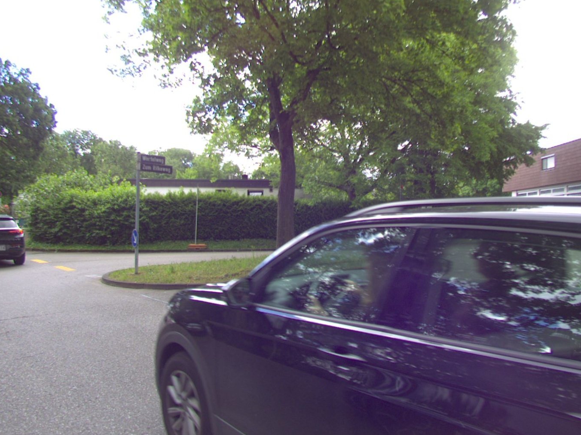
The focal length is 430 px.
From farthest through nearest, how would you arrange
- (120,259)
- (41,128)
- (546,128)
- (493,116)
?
(41,128) > (546,128) > (493,116) > (120,259)

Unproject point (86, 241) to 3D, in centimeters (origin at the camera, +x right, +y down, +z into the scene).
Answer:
(-973, 112, 2070)

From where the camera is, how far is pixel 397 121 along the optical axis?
622 inches

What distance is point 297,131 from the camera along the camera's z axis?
42.3ft

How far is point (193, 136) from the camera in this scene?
56.6 ft

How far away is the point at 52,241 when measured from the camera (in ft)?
68.5

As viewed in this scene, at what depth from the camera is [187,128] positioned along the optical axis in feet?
57.3

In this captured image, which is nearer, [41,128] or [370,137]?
[370,137]

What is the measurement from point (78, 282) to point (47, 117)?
4270 centimetres

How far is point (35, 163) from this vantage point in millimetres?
45409

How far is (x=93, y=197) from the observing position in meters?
20.8

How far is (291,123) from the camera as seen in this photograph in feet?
41.3

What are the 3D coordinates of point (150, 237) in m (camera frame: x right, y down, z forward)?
(-6.72, 0.93, 20.79)

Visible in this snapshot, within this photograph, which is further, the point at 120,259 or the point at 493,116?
the point at 493,116

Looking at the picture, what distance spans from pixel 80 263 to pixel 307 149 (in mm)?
9903

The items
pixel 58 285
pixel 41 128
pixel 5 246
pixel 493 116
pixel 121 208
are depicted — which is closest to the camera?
pixel 58 285

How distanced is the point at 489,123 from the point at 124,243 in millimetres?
20678

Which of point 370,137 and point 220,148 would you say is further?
point 220,148

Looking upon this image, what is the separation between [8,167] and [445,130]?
43.5 m

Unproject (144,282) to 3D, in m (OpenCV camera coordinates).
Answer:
(-3.13, 1.35, 9.30)

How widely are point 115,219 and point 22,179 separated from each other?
96.3ft

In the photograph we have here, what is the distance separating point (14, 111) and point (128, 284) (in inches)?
1755

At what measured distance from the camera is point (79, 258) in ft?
54.6
